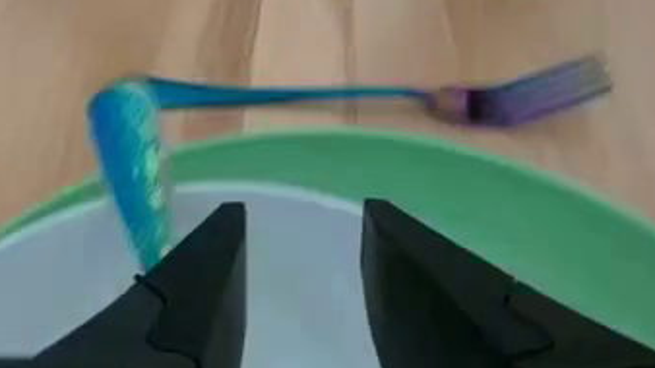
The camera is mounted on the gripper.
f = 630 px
Input: Looking at the image, is the blue-handled spoon located at (x=132, y=163) situated on the gripper's left or right?
Output: left
Input: how far in front of the tool tip is the blue-handled spoon located at (x=132, y=163), along the approach
Output: about 3.2 cm
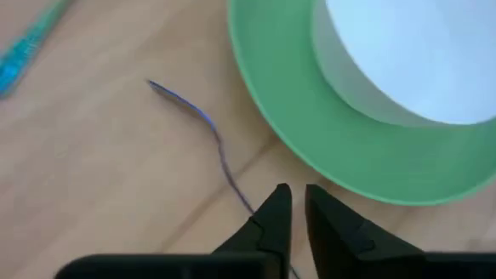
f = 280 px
Input: Looking at the image, is the blue-handled fork located at (x=221, y=156) situated on the gripper's left or right?
Output: left
Input: how far in front of the tool tip is the blue-handled fork located at (x=221, y=156), along the approach
Output: about 8.3 cm
